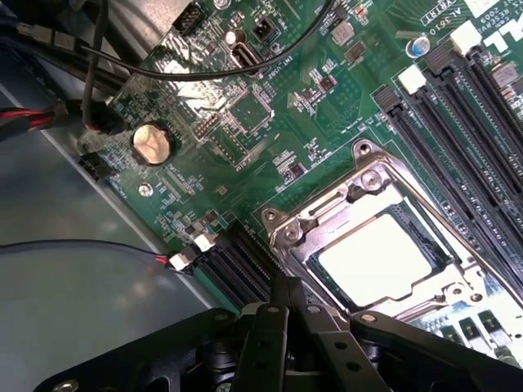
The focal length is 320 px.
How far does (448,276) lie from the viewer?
153 millimetres

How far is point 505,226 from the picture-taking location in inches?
5.58

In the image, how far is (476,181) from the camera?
0.452ft

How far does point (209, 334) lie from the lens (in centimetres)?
9.6

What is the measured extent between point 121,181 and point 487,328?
211 millimetres

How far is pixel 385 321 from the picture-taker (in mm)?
101

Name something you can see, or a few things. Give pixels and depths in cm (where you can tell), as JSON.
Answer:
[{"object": "green motherboard", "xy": [245, 113], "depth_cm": 15.2}, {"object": "thin black cable", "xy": [204, 76]}]

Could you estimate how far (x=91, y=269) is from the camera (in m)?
0.15

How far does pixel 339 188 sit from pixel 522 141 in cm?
7.5

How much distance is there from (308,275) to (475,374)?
100 millimetres

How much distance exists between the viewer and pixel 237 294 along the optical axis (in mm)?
186

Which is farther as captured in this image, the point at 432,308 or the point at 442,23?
the point at 432,308

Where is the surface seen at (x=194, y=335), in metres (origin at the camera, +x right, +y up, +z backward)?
(-0.020, -0.040, -0.094)

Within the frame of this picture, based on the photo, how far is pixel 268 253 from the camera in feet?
0.58

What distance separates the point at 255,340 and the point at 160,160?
0.11 meters

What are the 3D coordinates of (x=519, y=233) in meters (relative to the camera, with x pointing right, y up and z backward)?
(0.115, -0.015, -0.142)

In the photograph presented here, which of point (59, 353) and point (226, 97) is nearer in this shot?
point (59, 353)

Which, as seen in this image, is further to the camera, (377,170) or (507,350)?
(507,350)
